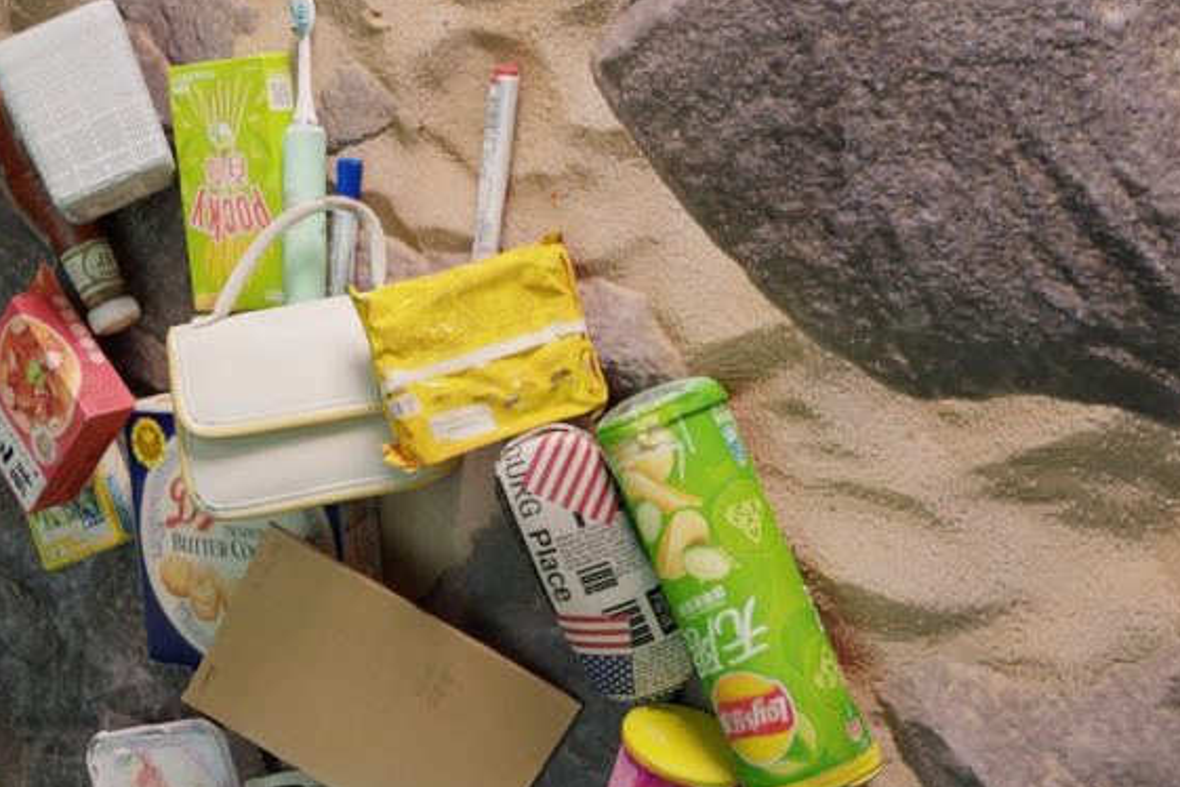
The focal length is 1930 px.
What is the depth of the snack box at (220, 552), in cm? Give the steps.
Edge pixels: (164, 394), (164, 665)
Physical span ≈ 17.3 cm
Apparent span = 665 − 394 = 271 px
Depth = focal length × physical span ÷ apparent span = 1930 × 17.3 ÷ 271 = 123.2 cm
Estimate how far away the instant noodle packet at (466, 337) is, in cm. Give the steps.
Edge pixels: (377, 384), (585, 321)
Physical span ≈ 12.0 cm
Apparent span = √((585 − 377)² + (384 − 321)²) = 217 px
Depth = focal length × physical span ÷ apparent span = 1930 × 12.0 ÷ 217 = 106.7 cm
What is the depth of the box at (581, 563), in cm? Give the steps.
Edge pixels: (532, 431), (650, 700)
Physical span ≈ 15.9 cm
Apparent span = √((650 − 532)² + (700 − 431)²) = 294 px
Depth = focal length × physical span ÷ apparent span = 1930 × 15.9 ÷ 294 = 104.4 cm
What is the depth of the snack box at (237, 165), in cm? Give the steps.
Edge pixels: (228, 58), (245, 308)
Physical span ≈ 15.6 cm
Apparent span = √((245 − 228)² + (308 − 58)²) = 251 px
Depth = focal length × physical span ÷ apparent span = 1930 × 15.6 ÷ 251 = 120.0 cm
